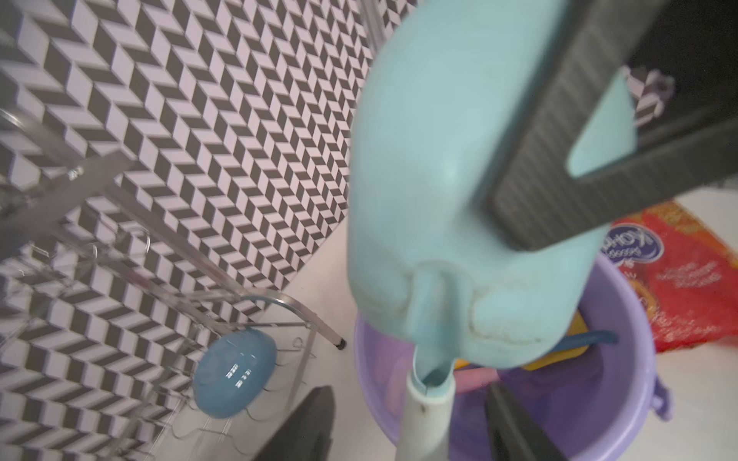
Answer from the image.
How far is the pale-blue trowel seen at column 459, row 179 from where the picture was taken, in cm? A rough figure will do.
The pale-blue trowel seen at column 459, row 179 is at a depth of 5 cm.

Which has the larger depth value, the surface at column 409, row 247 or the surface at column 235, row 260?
Out of the surface at column 409, row 247 and the surface at column 235, row 260, the one further from the camera is the surface at column 235, row 260.

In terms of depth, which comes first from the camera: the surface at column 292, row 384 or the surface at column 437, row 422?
Of the surface at column 292, row 384 and the surface at column 437, row 422, the lower depth value goes to the surface at column 437, row 422.

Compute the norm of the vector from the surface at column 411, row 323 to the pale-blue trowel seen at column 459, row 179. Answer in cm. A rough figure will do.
distance from the surface at column 411, row 323 to the pale-blue trowel seen at column 459, row 179 is roughly 4 cm

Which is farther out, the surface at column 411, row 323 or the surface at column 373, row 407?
Comparing the surface at column 373, row 407 and the surface at column 411, row 323, the more distant object is the surface at column 373, row 407.

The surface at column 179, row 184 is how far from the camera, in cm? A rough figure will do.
The range from the camera to the surface at column 179, row 184 is 40 cm.

